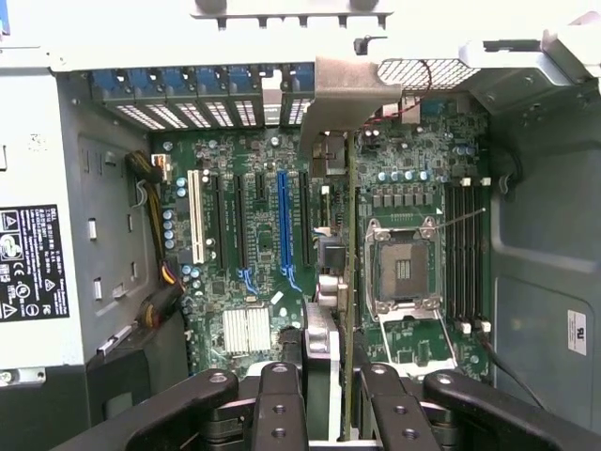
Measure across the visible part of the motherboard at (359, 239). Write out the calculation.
True size ≈ 31.7 cm
Opposite edges: (164, 241), (488, 238)
Size in the image = √((488 - 164)² + (241 - 238)²) = 324 px
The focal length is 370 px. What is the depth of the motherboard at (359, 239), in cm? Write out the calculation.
Distance from the camera = focal length · true size / size in the image = 370 · 31.7 / 324 = 36.2 cm
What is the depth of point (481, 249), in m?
0.369
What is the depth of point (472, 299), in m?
0.373
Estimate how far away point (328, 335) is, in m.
0.127
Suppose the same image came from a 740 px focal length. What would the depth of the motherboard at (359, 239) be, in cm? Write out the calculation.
Distance from the camera = focal length · true size / size in the image = 740 · 31.7 / 324 = 72.4 cm
